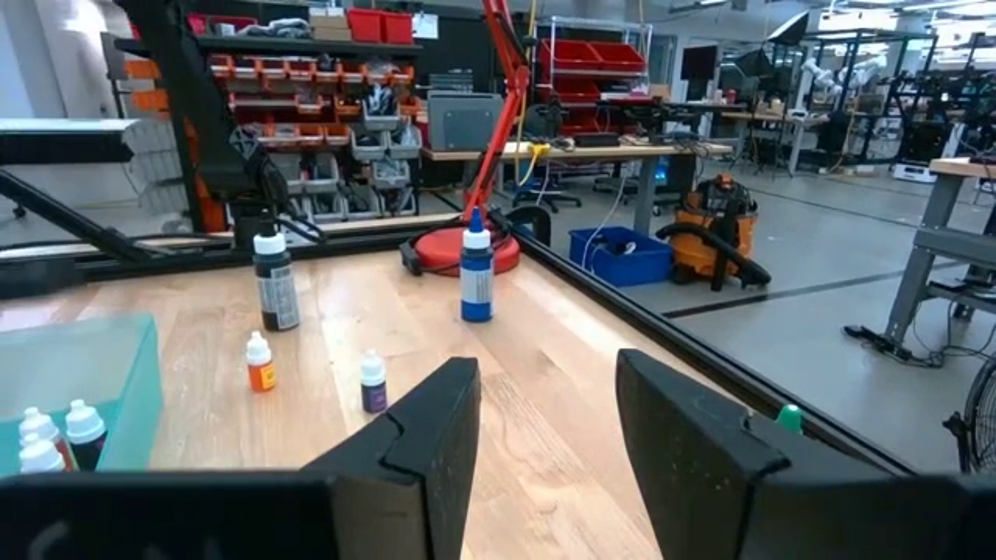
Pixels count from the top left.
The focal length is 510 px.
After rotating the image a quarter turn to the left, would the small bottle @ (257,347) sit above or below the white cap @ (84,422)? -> above
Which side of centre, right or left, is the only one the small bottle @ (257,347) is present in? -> left
